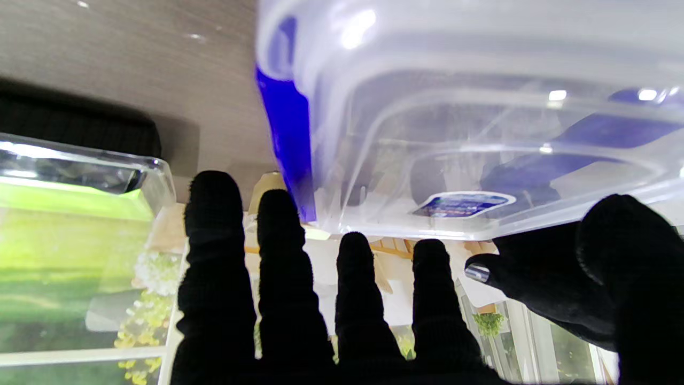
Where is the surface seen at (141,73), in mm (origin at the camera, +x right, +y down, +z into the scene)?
(-115, -65, 161)

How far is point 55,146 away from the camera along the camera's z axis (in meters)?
0.18

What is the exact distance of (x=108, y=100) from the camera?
187 mm

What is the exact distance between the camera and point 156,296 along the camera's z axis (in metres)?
0.43

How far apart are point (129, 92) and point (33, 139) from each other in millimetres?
64

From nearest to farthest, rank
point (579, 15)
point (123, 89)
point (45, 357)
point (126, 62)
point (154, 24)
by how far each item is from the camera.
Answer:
point (579, 15) < point (154, 24) < point (126, 62) < point (123, 89) < point (45, 357)

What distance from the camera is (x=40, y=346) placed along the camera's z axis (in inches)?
14.14

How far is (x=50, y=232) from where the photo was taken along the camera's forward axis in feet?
1.31

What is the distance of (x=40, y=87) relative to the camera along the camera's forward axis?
0.572 ft

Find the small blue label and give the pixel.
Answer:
[462, 205]

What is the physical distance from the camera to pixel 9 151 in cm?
16.8

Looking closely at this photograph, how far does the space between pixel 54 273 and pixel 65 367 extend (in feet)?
0.40

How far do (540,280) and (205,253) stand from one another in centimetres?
20.6

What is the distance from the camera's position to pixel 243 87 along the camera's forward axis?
172mm

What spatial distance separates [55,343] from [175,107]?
1.315 feet

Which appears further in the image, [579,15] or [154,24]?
[154,24]

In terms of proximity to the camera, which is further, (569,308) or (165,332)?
(165,332)

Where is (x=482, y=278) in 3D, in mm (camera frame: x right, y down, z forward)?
(95, 64, 208)
